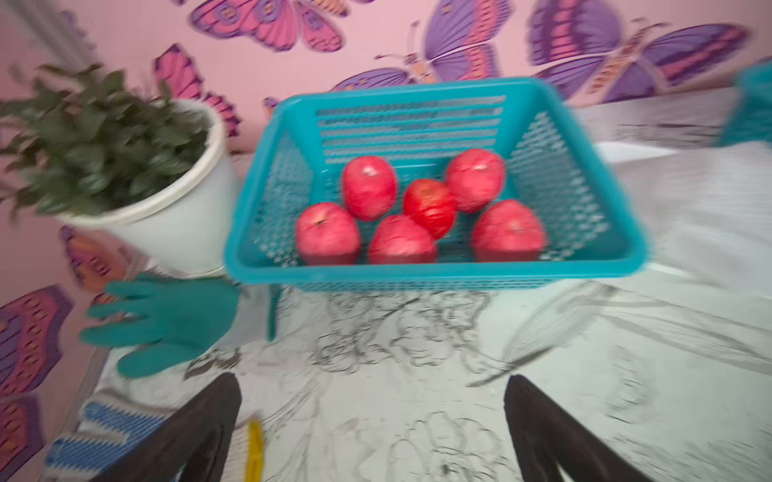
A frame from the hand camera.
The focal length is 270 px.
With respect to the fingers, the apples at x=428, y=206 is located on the right.
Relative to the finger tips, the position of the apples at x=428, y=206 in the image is higher.
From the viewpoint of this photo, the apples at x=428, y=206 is 302mm away.
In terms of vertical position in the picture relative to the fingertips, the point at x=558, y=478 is further down.
